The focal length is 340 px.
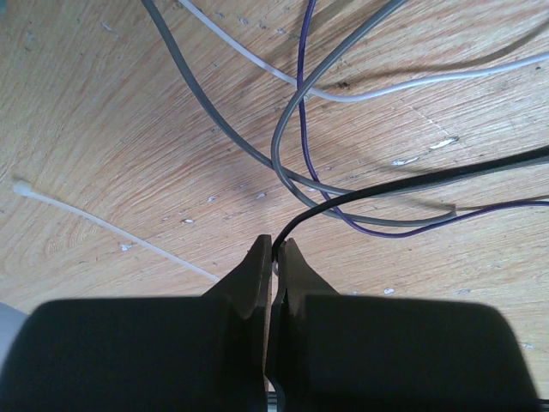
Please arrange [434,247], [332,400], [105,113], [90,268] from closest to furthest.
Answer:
1. [332,400]
2. [105,113]
3. [434,247]
4. [90,268]

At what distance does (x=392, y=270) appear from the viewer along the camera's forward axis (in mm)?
184

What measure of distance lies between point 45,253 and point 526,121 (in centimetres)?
31.1

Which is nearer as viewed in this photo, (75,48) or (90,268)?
(75,48)

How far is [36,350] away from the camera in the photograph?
0.103 feet

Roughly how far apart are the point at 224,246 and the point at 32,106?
0.12 m

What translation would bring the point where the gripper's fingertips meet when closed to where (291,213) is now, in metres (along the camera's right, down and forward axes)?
(0.014, -0.015, 0.015)

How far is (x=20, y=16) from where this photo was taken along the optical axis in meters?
0.11

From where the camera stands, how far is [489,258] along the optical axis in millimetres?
160

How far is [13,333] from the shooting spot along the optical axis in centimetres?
43.7

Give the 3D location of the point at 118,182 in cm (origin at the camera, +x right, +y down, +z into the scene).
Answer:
(-8.1, -1.3, 17.3)

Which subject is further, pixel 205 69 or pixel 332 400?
pixel 205 69

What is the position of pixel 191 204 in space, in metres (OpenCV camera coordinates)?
(-0.043, -0.001, 0.175)

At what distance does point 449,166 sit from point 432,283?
3.42 inches

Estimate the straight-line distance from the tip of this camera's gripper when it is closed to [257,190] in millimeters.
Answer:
26

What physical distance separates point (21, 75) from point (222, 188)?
0.302 ft

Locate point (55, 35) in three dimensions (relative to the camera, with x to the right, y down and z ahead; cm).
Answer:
(-7.7, -6.0, 11.6)

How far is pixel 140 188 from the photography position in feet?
0.57

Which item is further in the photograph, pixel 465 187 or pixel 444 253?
pixel 444 253

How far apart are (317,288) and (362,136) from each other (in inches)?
2.47

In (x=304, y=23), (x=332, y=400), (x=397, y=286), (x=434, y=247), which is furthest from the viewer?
(x=397, y=286)

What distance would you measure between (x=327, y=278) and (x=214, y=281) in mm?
83

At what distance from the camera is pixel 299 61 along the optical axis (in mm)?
105

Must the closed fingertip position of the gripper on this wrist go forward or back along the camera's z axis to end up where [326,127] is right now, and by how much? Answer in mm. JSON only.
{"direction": "back", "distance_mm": 27}

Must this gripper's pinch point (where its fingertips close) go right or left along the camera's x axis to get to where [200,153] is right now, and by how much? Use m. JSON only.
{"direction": "left", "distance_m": 0.026}

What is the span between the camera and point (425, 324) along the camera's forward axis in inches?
1.28

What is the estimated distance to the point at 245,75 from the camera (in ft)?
0.37
